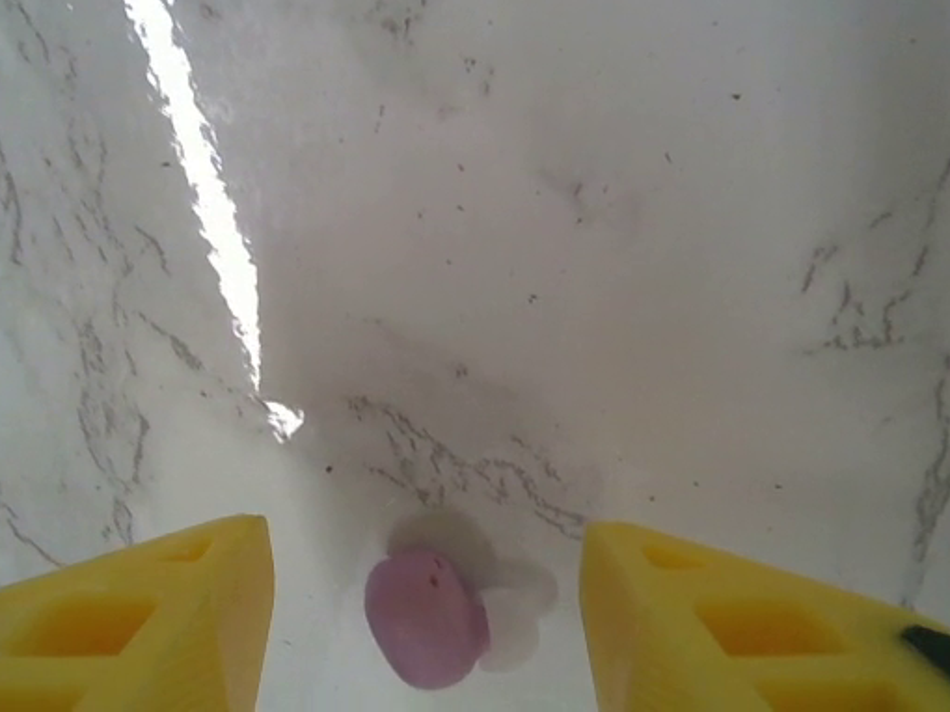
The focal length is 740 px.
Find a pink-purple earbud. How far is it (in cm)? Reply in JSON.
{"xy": [423, 619], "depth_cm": 10.9}
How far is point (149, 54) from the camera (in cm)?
9.4
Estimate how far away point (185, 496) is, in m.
0.118
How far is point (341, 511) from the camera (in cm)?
11.6
